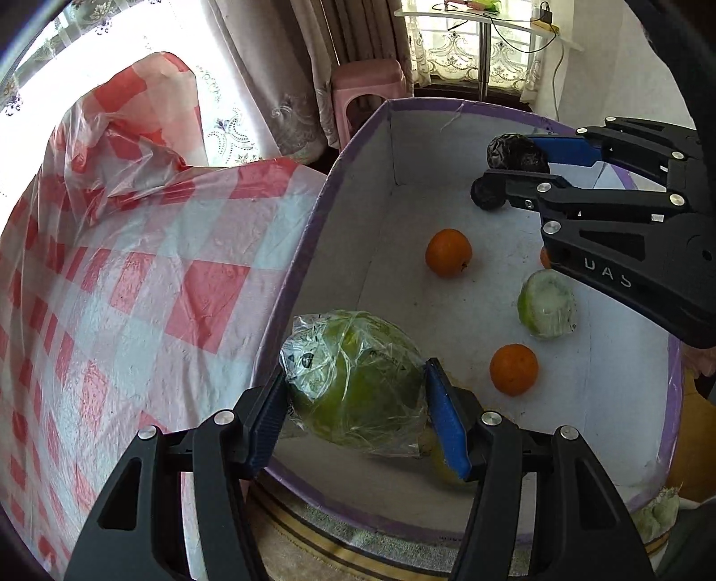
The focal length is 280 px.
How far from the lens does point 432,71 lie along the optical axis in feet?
3.995

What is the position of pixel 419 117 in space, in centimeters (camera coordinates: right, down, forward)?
(6.0, -17.7, 22.7)

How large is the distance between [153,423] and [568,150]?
29.7cm

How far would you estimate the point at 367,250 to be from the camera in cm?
26.0

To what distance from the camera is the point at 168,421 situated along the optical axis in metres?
0.124

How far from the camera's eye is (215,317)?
0.483 feet

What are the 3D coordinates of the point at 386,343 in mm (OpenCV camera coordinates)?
(10, 17, 101)

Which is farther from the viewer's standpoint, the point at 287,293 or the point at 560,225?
the point at 287,293

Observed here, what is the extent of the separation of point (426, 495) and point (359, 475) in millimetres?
44

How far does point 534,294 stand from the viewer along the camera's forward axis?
19.4 cm

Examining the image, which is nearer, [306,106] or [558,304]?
[558,304]

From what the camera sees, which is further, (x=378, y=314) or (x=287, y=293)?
(x=378, y=314)

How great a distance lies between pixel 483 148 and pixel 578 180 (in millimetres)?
112

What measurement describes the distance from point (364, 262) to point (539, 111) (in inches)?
61.51

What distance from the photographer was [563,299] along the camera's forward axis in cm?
19.0

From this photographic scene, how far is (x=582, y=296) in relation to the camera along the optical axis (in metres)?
0.216

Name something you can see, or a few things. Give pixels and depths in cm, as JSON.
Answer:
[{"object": "green round fruit", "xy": [353, 384], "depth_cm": 9.2}]

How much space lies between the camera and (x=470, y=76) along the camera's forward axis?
3.842 feet
